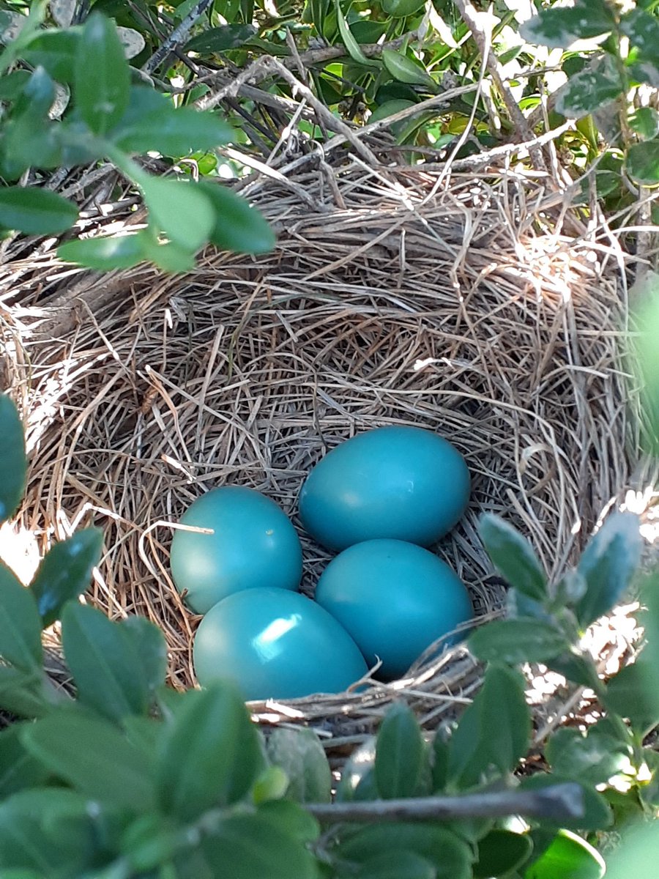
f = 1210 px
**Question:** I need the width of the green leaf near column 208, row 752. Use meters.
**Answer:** 0.014 m.

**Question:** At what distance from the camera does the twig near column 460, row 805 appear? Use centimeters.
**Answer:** 18.0 cm.

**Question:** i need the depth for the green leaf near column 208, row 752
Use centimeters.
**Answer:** 16.1 cm.

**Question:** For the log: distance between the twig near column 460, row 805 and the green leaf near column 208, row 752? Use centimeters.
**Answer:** 4.2 cm.

